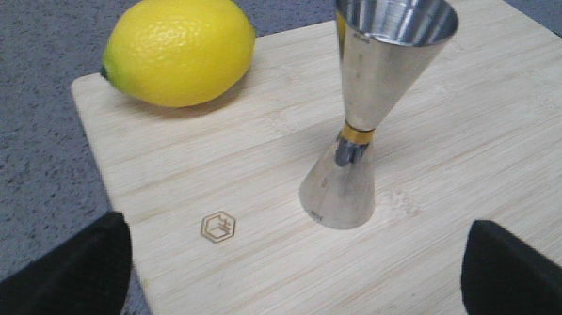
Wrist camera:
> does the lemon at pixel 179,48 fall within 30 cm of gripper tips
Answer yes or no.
Yes
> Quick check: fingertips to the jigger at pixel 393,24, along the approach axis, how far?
Approximately 91 mm
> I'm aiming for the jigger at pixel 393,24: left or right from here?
Right
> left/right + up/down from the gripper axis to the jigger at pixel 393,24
Right by 39 mm / up by 41 mm
